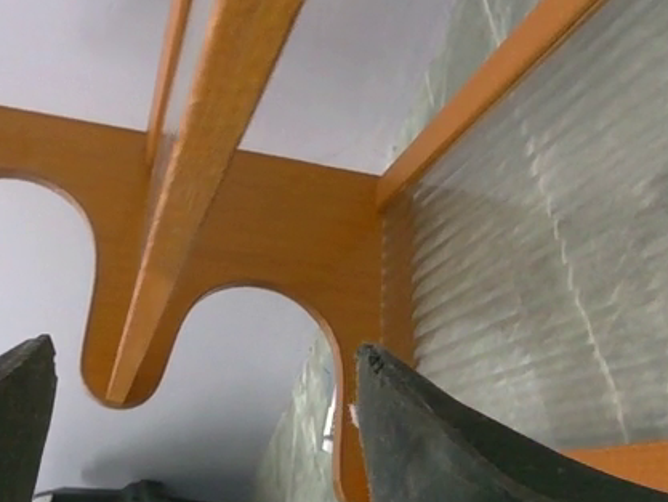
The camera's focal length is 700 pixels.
> Say the depth of the shelf seen at (261, 222). In cm, please. Digits only.
37.8
> What distance is pixel (515, 400) from the camera at? In cm, please. Digits only.
29.1
> Pixel (657, 198) to the shelf seen at (261, 222), how far? In cm, please. Digits only.
19.9
> Depth reading at pixel (44, 313)? In cm, please. Digits only.
51.6
> Depth-wise, pixel (657, 198) or pixel (188, 358): which comes first?
pixel (657, 198)
> Find the distance between pixel (515, 400) and pixel (434, 470). In cm, please. Digits only.
21.1
